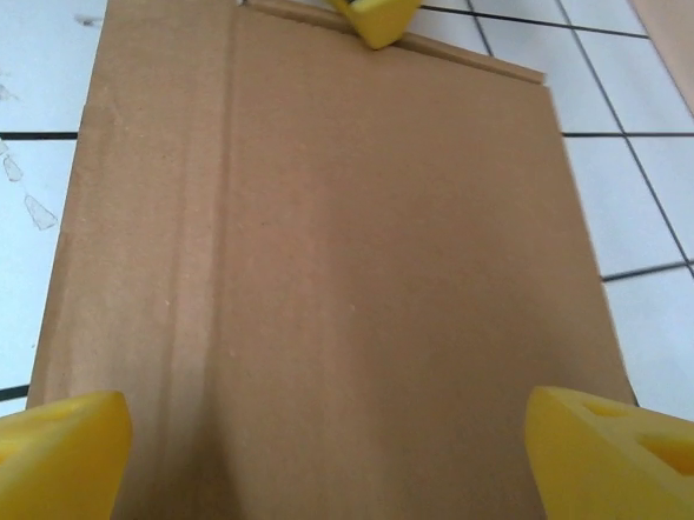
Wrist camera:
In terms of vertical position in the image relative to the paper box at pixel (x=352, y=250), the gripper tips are further down.
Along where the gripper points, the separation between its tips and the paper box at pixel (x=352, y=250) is 0.077 m.
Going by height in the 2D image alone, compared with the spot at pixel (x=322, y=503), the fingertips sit higher.
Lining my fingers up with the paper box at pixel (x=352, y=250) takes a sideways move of 0.010 m to the right.
